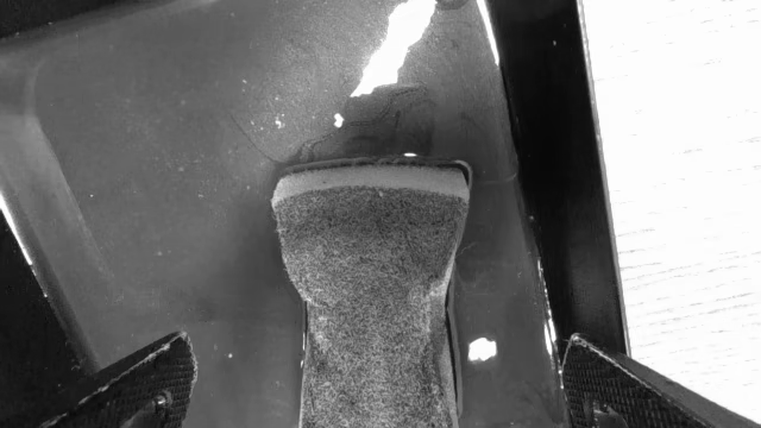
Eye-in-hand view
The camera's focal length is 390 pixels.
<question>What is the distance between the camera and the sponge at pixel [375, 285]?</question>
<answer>Approximately 105 millimeters</answer>
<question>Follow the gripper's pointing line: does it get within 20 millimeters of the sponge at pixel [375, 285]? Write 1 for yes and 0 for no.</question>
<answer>1</answer>
